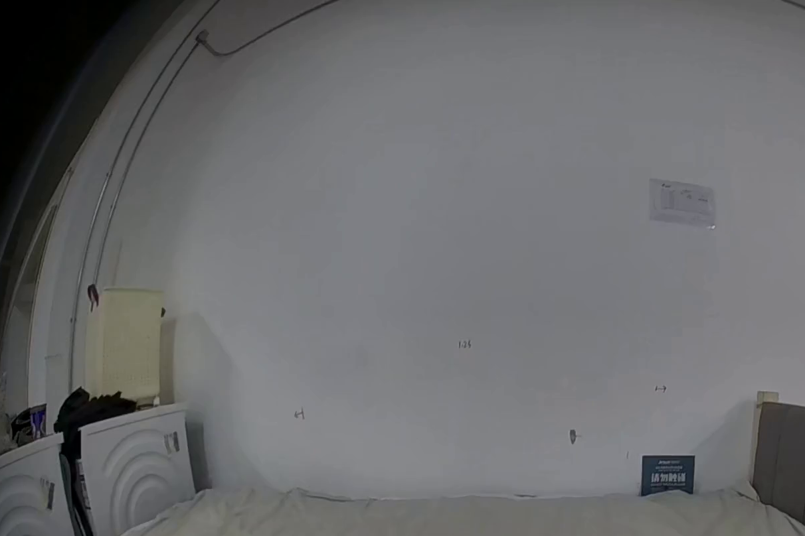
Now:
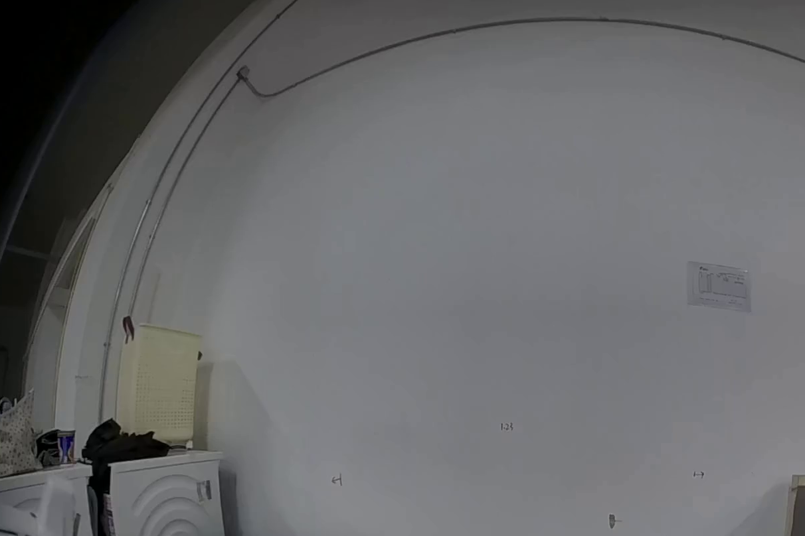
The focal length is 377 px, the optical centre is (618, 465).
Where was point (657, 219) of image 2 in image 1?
[620, 139]
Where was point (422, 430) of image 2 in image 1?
[381, 353]
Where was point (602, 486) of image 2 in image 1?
[562, 401]
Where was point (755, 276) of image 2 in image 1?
[721, 195]
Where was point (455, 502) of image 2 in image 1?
[415, 424]
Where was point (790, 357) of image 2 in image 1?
[756, 275]
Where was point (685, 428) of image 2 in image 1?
[646, 342]
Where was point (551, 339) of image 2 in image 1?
[510, 255]
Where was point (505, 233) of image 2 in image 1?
[464, 155]
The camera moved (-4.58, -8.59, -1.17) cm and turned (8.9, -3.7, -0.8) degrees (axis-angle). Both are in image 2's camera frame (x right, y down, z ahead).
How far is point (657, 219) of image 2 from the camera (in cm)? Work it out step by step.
Same point in image 1: (620, 139)
Lens distortion: too large to triangulate
Depth ≈ 112.6 cm
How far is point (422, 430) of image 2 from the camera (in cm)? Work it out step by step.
Same point in image 1: (381, 353)
Lens distortion: too large to triangulate
Depth ≈ 111.4 cm
